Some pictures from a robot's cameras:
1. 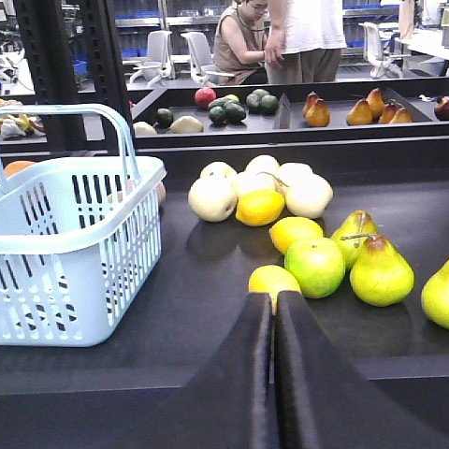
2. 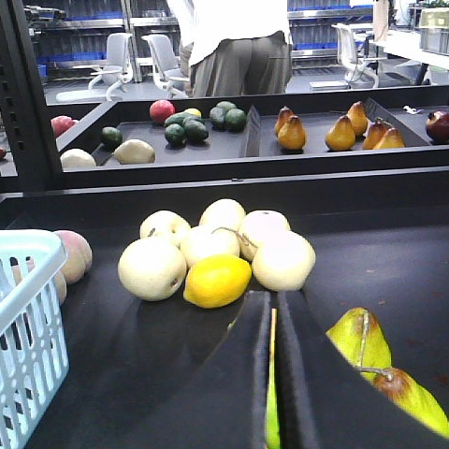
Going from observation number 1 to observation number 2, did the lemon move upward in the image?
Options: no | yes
no
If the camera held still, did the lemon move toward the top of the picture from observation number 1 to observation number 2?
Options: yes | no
no
